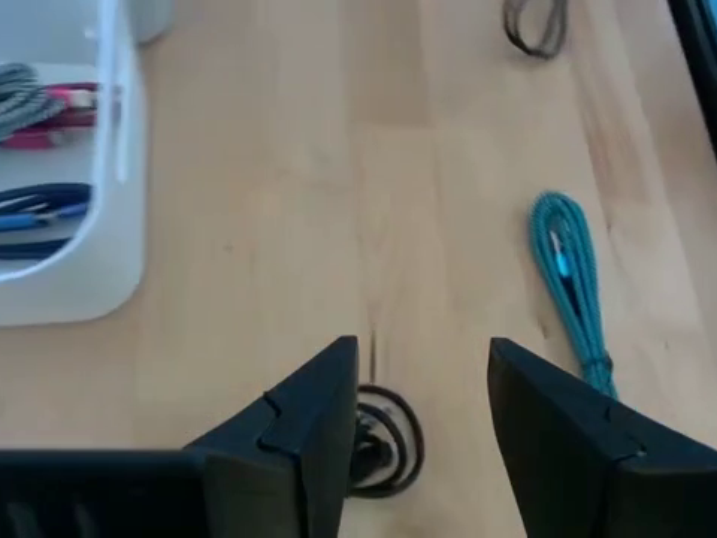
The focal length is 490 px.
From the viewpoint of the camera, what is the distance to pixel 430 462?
0.206m

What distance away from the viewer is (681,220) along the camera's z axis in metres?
0.273

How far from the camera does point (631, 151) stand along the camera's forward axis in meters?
0.281

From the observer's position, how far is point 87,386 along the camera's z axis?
7.58 inches

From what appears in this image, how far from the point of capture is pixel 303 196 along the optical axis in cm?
23.4

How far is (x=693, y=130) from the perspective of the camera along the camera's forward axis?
296 millimetres

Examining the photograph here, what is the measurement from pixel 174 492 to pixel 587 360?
22.4 cm

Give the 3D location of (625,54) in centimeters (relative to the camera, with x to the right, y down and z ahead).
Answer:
(17.2, -13.9, 30.5)

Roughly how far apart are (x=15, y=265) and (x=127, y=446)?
0.085m

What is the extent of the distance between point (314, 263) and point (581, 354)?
133 mm

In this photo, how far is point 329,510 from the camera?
0.077m

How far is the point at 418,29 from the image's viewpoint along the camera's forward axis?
0.915 ft

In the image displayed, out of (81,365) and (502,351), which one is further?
(81,365)

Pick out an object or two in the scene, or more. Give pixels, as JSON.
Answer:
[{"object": "small coiled black USB cable", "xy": [387, 441]}, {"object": "teal braided cable", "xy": [568, 284]}]

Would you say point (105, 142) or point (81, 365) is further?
point (81, 365)

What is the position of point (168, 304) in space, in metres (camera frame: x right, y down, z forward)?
(-0.081, 0.015, 0.208)

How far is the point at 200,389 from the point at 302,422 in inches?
5.80

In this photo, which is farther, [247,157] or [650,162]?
[650,162]
